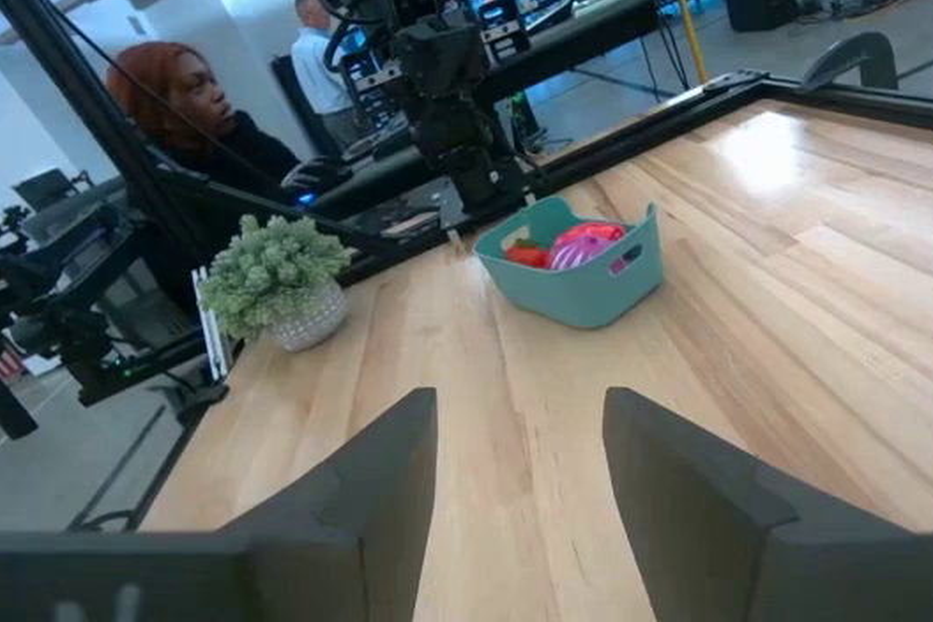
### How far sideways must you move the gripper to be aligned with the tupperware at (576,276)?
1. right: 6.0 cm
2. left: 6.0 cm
1

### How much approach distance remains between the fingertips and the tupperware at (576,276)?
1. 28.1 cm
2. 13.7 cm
1

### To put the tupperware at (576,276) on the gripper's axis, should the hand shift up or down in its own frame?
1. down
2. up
1

